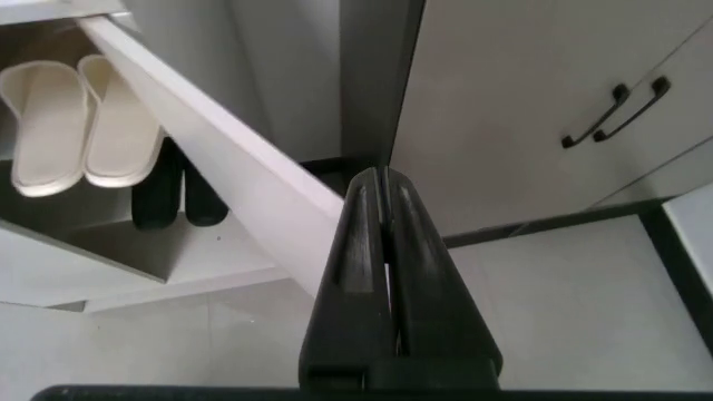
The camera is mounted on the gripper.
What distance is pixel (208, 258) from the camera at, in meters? 0.852
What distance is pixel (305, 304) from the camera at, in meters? 0.909
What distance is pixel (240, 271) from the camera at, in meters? 0.847
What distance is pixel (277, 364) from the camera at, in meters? 0.853
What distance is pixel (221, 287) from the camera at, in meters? 0.919
